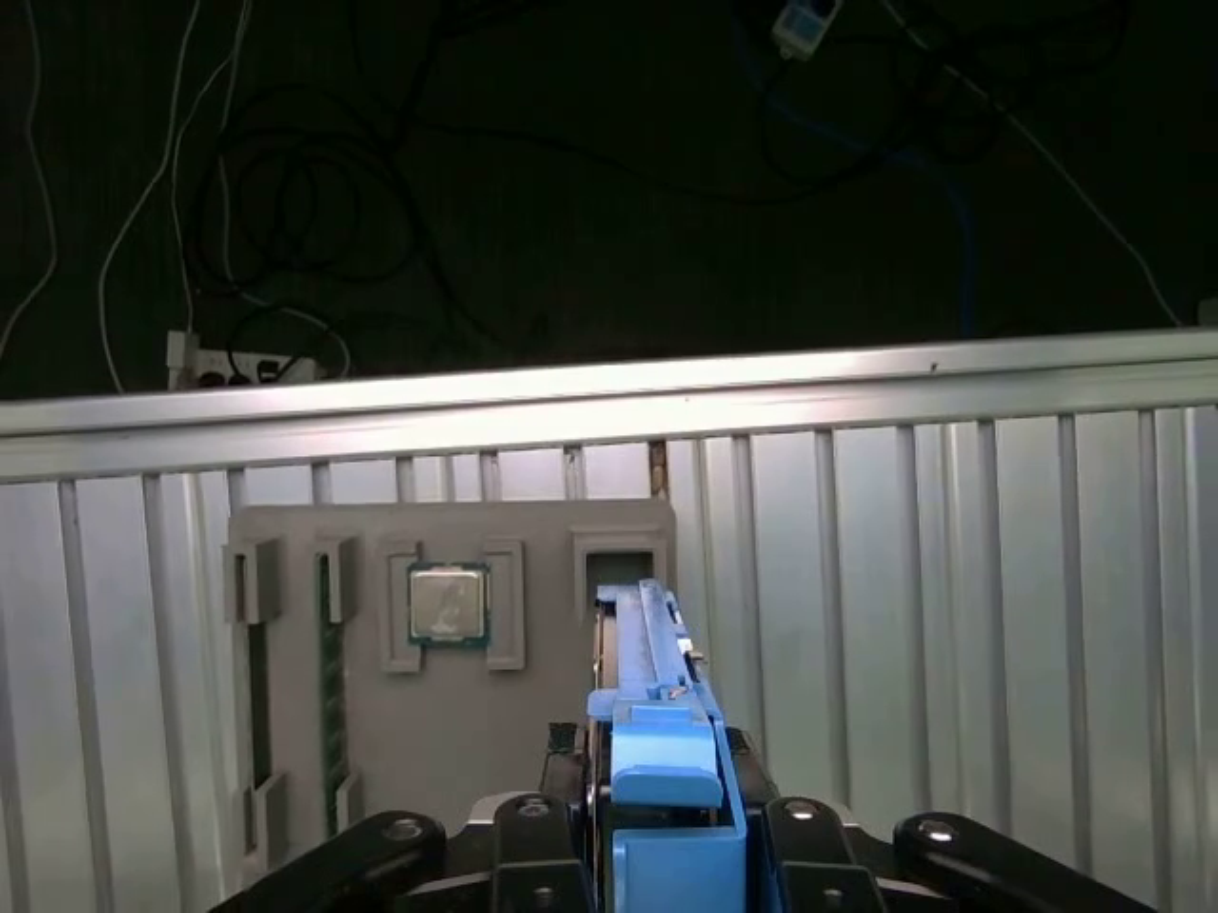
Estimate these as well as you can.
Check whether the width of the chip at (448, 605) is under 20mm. No
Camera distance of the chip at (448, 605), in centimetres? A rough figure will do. I'd say 34cm.
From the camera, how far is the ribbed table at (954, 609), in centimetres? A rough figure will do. Around 36cm.
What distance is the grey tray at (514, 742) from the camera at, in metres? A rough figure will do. Depth: 0.35m.
